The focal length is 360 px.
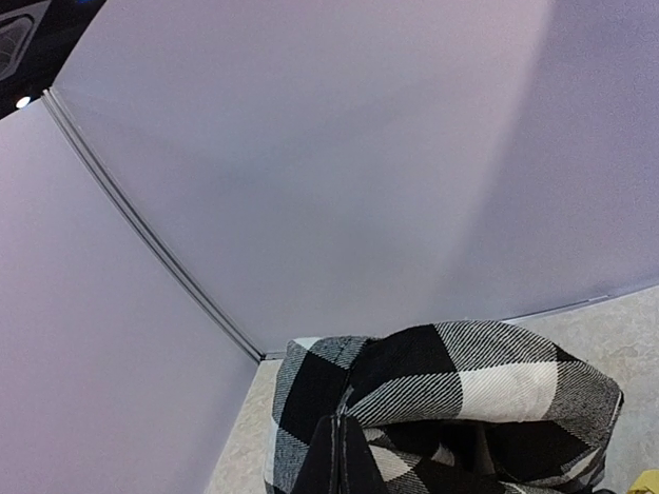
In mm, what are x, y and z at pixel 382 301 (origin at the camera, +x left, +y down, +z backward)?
(-113, 117, -760)

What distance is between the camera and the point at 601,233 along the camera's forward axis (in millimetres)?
515

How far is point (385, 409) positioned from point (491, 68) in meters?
0.492

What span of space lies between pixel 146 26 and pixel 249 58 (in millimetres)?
220

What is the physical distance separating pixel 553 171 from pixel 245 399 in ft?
2.996

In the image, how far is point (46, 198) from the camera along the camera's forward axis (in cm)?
61.1

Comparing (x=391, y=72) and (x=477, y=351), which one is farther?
(x=391, y=72)

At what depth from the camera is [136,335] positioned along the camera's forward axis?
2.430 feet

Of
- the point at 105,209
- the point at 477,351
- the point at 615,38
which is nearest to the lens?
the point at 477,351

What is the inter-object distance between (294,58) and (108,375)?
72.5 cm

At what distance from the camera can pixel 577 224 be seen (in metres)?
0.523

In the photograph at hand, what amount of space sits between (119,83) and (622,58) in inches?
34.35

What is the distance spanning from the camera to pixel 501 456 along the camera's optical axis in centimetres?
10.9

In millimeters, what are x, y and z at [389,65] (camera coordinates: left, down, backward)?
(-85, -258, -463)

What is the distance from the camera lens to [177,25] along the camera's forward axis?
19.24 inches

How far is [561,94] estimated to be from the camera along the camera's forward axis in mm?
410

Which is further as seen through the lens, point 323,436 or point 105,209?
point 105,209

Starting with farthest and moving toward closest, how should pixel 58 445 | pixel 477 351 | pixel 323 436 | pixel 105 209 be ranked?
pixel 105 209, pixel 58 445, pixel 477 351, pixel 323 436

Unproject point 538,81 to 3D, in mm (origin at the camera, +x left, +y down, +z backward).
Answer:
(-294, -234, -412)

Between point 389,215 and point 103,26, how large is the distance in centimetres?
66.7

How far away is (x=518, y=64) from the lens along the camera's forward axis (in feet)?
1.337

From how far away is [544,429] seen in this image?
10.3cm

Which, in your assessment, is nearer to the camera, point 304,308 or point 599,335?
point 599,335
